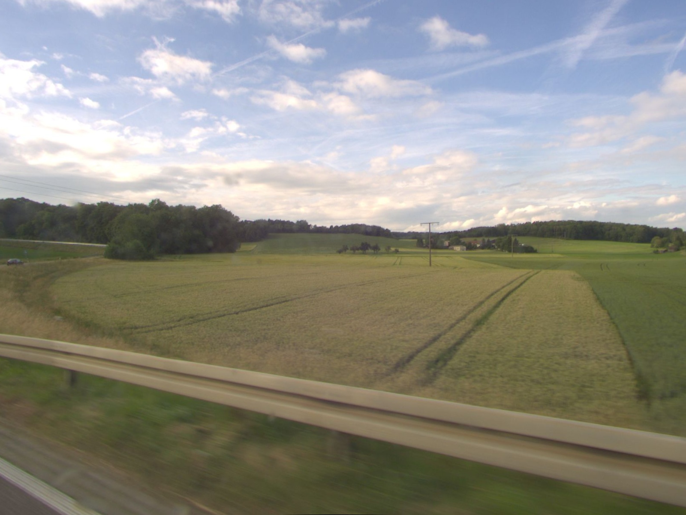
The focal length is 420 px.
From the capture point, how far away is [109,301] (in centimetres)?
4599

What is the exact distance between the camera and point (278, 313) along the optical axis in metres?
38.0

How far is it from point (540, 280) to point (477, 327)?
4615 cm

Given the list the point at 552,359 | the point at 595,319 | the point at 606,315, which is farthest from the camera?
the point at 606,315

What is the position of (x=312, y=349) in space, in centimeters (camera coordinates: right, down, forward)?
(-192, 553, 2635)

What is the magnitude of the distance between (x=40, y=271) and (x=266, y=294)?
52.6 m

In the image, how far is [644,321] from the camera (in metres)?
33.5

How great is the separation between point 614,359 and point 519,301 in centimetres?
2165

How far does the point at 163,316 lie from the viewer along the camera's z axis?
119ft

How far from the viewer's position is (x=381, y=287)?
60168 millimetres

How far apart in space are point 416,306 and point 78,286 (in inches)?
1902

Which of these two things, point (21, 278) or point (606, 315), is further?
point (21, 278)

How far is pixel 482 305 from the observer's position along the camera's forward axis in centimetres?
4305

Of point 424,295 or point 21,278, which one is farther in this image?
point 21,278

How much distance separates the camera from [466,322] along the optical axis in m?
34.6

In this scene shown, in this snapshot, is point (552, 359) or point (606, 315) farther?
point (606, 315)

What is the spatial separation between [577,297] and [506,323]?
19.9 metres

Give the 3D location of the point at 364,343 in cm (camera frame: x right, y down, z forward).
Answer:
(136, 534, 2702)

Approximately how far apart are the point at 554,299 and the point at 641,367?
25.5 meters

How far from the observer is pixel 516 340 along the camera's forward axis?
27948 millimetres

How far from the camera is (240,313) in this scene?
37.8 m

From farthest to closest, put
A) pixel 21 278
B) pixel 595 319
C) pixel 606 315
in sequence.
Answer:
1. pixel 21 278
2. pixel 606 315
3. pixel 595 319

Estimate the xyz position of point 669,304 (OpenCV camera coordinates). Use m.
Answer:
(31.23, 4.32, 40.98)
